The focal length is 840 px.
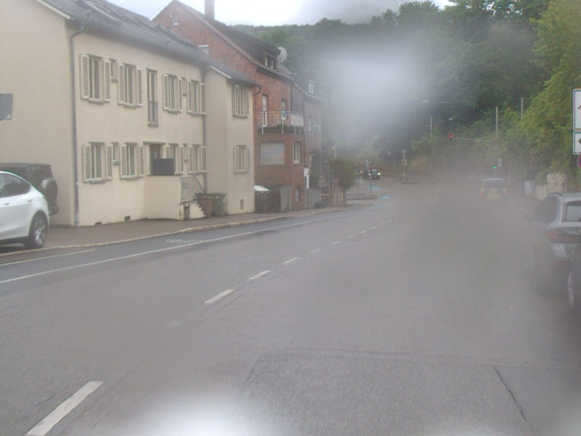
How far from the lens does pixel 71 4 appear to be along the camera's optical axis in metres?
27.1

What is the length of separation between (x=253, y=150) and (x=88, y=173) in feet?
56.6

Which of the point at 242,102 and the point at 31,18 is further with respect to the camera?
the point at 242,102

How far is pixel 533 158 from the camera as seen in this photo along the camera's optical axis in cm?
7684

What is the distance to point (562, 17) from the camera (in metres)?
35.7

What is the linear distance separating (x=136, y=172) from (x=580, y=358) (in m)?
26.6

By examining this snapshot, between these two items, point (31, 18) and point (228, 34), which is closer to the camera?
point (31, 18)

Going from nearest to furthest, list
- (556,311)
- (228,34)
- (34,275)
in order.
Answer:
(556,311)
(34,275)
(228,34)

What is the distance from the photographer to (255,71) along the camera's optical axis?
5071 centimetres

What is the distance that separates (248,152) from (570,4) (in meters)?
17.3

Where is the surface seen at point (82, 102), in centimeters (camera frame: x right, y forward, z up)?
(-695, 2806, 369)

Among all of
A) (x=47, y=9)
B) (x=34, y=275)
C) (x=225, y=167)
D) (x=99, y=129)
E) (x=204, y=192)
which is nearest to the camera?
(x=34, y=275)

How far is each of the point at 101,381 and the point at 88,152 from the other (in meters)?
22.8

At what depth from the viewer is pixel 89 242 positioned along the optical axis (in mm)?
21096

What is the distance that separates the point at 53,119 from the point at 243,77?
642 inches

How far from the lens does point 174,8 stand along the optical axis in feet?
169

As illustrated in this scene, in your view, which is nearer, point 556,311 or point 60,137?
point 556,311

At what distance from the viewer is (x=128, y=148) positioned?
31.7m

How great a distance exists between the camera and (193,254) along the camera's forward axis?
17654 mm

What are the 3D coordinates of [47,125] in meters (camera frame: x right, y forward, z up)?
(-7.93, 27.40, 2.89)

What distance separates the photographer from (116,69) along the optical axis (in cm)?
3075

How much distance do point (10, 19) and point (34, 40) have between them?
3.65ft

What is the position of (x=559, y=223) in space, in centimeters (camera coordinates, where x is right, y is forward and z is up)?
(392, 1227, -7)
